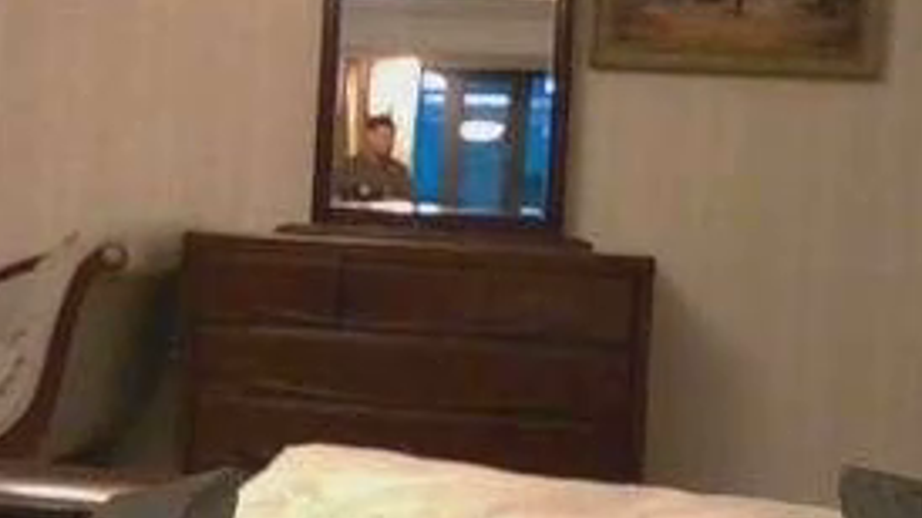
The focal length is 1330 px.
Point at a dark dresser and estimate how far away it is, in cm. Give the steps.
Position in the image: (459, 351)
Opposite edges: (187, 348), (648, 363)
Apparent size = sqrt((648 - 187)**2 + (363 - 348)**2) = 461 px
Physical size ~ 109.5 cm
Depth = focal length * physical size / apparent size = 1330 * 109.5 / 461 = 315.9 cm
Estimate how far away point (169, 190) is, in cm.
364.4
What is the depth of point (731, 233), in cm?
354.6
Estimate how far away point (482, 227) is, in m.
3.57
